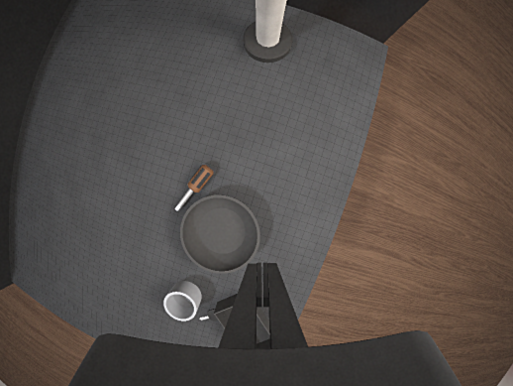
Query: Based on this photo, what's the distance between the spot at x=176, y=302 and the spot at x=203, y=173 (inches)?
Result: 10.4 inches
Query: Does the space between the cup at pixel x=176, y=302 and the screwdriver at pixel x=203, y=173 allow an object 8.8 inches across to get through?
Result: no
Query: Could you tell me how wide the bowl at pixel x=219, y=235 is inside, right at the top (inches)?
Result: 5.0 inches
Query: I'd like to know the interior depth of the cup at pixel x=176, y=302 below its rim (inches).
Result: 1.7 inches
